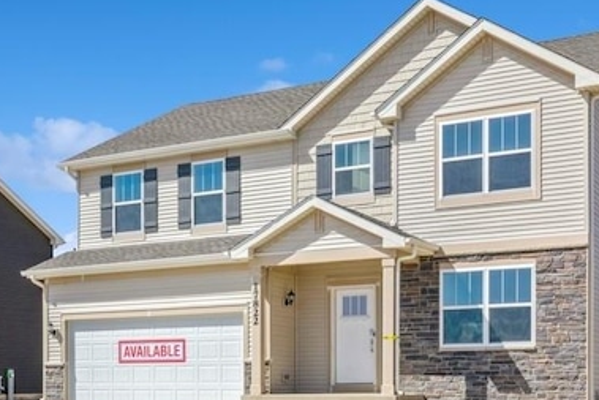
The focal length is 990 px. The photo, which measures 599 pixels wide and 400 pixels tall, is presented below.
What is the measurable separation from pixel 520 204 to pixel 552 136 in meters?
1.35

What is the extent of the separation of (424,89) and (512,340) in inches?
202

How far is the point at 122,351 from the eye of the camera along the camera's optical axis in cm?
2295

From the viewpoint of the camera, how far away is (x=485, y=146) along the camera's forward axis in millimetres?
19170

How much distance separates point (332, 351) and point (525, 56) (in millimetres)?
7170

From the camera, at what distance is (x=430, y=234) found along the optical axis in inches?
766

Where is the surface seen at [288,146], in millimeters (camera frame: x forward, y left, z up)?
(22099, 250, 1185)

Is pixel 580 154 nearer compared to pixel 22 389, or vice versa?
pixel 580 154

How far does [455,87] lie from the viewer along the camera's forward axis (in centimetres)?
1955

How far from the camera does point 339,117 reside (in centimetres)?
2146

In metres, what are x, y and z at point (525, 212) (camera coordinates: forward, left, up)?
(18.67, -4.14, -0.24)

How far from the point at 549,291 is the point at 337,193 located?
4.98m

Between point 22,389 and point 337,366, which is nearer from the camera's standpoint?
point 337,366

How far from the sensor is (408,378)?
63.4ft

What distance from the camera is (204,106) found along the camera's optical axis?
26.8m

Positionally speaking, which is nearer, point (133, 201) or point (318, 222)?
point (318, 222)

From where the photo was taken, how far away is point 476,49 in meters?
19.4

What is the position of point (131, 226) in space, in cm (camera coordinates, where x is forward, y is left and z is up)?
(2392, 406, -65)

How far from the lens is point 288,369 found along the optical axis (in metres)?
21.1

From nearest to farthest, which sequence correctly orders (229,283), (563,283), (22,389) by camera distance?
(563,283) → (229,283) → (22,389)

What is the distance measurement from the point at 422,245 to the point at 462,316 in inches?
61.1

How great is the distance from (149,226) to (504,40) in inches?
372

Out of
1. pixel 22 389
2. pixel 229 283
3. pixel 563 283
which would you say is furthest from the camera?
pixel 22 389
